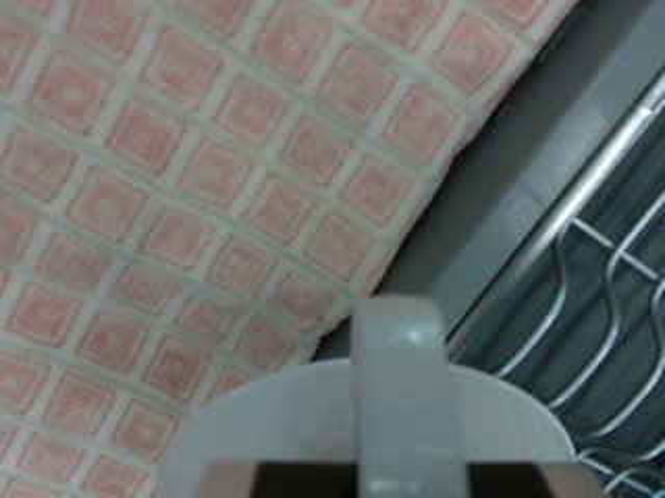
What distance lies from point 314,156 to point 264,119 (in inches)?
0.71

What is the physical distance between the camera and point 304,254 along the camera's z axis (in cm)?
19.9

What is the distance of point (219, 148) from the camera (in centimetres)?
18.5

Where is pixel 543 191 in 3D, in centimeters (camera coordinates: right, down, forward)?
(5.6, -1.6, 17.8)

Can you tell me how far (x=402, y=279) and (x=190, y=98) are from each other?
8.2cm

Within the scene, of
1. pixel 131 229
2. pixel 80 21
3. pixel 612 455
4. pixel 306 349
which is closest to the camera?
pixel 80 21

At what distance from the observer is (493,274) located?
0.186m

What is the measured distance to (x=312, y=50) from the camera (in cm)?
17.5

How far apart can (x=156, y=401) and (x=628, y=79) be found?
0.562ft

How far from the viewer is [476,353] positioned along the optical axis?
305 mm

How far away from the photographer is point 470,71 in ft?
0.589

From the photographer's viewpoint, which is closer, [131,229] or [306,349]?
[131,229]

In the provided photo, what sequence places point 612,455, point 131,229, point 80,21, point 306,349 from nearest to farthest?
point 80,21, point 131,229, point 306,349, point 612,455

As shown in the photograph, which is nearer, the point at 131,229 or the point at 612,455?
the point at 131,229

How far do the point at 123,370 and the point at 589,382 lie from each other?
0.230 metres

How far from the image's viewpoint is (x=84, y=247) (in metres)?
0.188

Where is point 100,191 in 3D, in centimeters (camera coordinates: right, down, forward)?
(-6.9, -1.6, 18.3)

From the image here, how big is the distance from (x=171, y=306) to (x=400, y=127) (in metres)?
0.091

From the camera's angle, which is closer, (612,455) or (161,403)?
(161,403)

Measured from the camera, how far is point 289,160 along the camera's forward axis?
190mm

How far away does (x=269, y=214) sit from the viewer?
7.65 inches

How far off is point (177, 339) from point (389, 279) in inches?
2.83

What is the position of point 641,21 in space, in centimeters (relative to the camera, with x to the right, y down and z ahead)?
(7.7, -5.8, 16.5)
